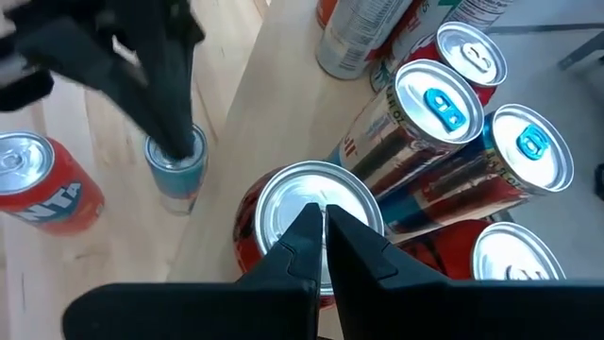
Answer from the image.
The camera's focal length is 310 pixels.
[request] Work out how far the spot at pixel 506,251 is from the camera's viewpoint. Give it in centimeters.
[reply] about 14.6 cm
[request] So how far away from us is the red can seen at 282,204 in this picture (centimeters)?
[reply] about 12.2 cm
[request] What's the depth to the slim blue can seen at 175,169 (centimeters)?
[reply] about 25.5 cm
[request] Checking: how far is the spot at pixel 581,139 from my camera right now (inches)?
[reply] about 80.7 in
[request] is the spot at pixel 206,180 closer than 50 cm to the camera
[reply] yes
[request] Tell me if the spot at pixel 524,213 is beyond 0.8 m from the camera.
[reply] yes
